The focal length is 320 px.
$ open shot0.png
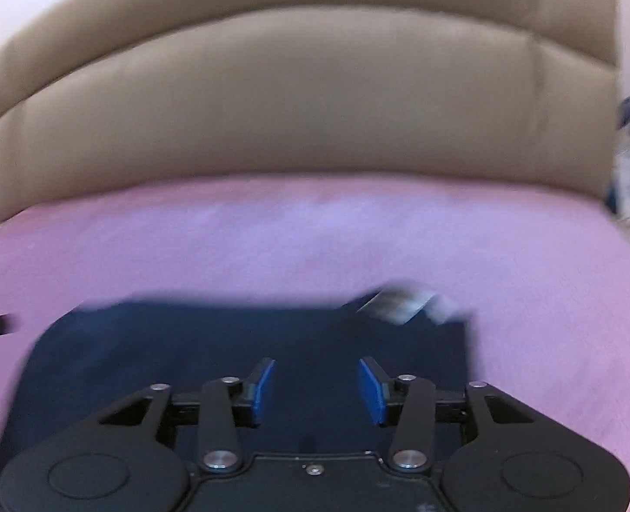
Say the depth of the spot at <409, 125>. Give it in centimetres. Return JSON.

{"estimate_cm": 60.0}

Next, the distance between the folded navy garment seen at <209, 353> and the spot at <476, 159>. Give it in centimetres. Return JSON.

{"estimate_cm": 64.4}

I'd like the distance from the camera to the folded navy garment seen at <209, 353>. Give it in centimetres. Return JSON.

{"estimate_cm": 30.3}

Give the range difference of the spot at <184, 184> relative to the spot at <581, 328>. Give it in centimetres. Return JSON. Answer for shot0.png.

{"estimate_cm": 35.7}

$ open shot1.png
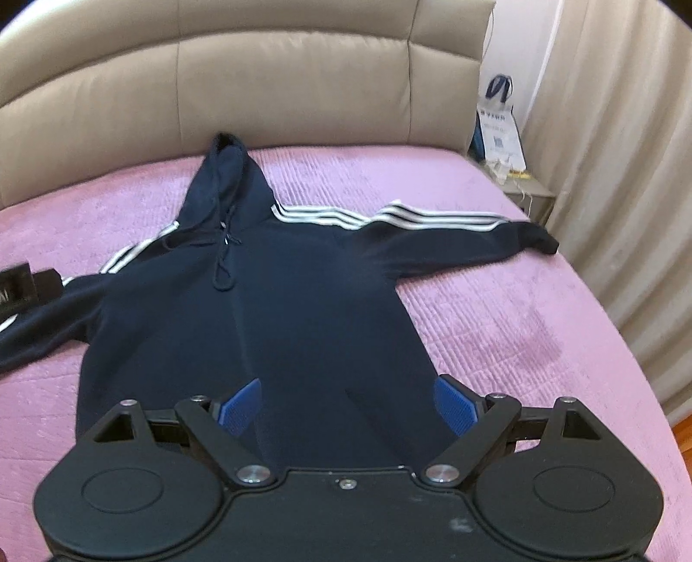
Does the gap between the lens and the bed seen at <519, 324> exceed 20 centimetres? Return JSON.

{"estimate": true}

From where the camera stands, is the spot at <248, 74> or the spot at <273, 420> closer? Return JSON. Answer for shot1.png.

{"estimate": "spot at <273, 420>"}

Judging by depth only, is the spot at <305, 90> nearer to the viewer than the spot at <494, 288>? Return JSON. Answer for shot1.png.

{"estimate": false}

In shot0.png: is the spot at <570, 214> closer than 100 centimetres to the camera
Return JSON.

{"estimate": true}

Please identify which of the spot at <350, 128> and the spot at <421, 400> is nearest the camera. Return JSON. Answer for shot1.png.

{"estimate": "spot at <421, 400>"}

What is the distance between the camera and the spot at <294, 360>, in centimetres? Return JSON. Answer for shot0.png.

{"estimate_cm": 29.6}

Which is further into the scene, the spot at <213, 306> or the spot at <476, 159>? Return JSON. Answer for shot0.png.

{"estimate": "spot at <476, 159>"}

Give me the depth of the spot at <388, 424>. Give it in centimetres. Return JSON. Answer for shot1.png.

{"estimate_cm": 33.9}

